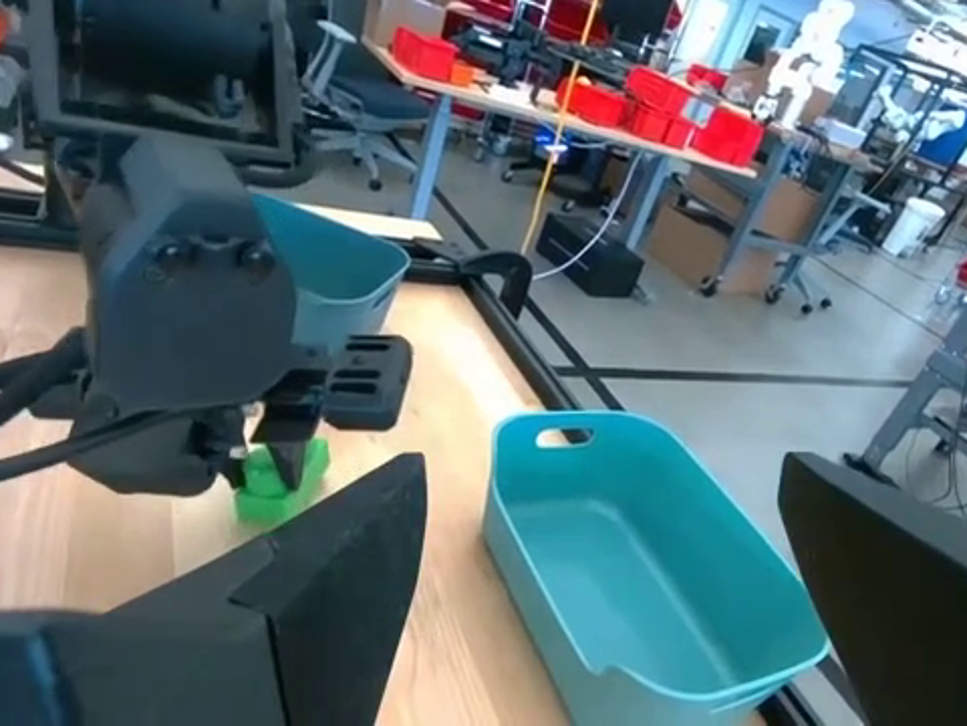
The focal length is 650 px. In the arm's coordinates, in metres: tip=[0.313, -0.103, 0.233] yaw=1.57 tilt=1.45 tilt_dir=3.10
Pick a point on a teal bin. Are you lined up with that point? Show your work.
Teal bin: at (661, 597)
Going straight down, the gripper lands: below the picture
Offset right in the picture ≈ 0.145 m
Offset up in the picture ≈ 0.215 m
Picture right, in the arm's axes = (cos(yaw), sin(yaw)) = (cos(1.57), sin(1.57)) = (0.001, 1.000)
Picture up, in the arm's axes = (-sin(yaw), cos(yaw)) = (-1.000, 0.001)
Move = offset right × picture right + offset up × picture up = 0.145 × (0.001, 1.000) + 0.215 × (-1.000, 0.001) = (-0.215, 0.145) m
Goal = tip + move = (0.313, -0.103) + (-0.215, 0.145) = (0.098, 0.042) m
Distance to move = √((-0.215)² + 0.145²) = 0.259 m
Lined up (within 0.02 m)? 0.259 ≥ 0.02, so no
